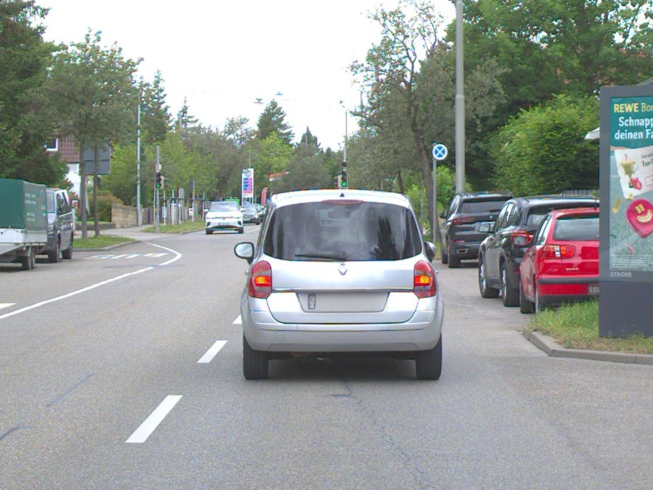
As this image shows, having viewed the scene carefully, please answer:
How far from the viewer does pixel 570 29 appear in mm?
63812

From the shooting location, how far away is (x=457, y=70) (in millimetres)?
59801

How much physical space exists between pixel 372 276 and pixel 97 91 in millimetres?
52220

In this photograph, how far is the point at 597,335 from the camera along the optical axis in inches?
785

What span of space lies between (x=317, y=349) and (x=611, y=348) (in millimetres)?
4419

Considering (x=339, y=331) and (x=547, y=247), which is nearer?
(x=339, y=331)

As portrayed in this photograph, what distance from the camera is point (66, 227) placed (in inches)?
2031

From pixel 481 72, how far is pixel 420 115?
10.1 m

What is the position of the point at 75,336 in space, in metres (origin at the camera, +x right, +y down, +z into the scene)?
(-2.73, 0.99, 21.52)

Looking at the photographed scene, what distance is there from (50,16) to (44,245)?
3222cm

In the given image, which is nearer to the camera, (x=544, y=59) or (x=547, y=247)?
(x=547, y=247)

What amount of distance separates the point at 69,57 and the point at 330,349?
5293 centimetres

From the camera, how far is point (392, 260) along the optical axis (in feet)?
50.8

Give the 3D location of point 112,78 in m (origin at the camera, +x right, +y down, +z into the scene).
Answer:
(-7.19, -5.55, 66.46)

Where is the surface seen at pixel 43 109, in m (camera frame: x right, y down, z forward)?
(-10.96, -5.22, 76.71)

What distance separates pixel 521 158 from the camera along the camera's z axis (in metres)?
60.4

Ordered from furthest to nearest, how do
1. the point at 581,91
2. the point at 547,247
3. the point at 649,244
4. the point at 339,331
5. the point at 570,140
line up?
the point at 581,91
the point at 570,140
the point at 547,247
the point at 649,244
the point at 339,331

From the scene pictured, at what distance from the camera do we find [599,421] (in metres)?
13.6

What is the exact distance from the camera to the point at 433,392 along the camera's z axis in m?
15.4

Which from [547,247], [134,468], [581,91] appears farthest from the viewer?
[581,91]

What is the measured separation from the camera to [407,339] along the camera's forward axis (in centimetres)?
1533

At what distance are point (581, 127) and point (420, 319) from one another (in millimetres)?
40579

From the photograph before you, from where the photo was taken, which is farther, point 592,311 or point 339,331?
point 592,311
